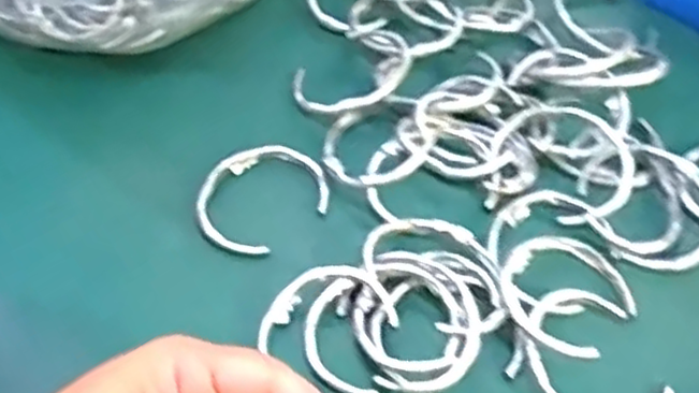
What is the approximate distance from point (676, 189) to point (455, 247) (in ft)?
0.39

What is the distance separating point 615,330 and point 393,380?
104 mm

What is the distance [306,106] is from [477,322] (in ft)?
0.50

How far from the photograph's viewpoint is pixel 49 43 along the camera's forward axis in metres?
0.42

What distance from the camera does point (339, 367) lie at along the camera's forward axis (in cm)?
32.7

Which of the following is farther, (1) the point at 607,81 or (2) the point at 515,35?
(2) the point at 515,35

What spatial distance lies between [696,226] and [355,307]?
171 mm

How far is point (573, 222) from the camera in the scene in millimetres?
385

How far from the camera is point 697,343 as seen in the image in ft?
1.16

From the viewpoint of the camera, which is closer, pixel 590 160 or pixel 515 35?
pixel 590 160

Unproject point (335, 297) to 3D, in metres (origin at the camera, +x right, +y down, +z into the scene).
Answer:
(-0.007, 0.045, 0.345)

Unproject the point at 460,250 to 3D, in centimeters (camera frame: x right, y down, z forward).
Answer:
(5.1, 2.5, 36.9)

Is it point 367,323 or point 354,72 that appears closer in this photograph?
point 367,323

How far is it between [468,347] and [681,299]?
0.360ft

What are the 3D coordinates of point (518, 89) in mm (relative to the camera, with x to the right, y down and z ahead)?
(89, -57, 424)

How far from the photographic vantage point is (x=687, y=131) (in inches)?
16.88

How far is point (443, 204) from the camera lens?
15.67 inches

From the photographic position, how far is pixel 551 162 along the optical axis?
402mm

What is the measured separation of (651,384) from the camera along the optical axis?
13.27 inches

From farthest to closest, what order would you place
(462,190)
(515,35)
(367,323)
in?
(515,35) > (462,190) > (367,323)

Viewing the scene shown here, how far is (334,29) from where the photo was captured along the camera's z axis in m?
0.45

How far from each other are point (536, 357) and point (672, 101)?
18.5cm

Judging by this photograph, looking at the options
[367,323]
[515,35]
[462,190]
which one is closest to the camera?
[367,323]
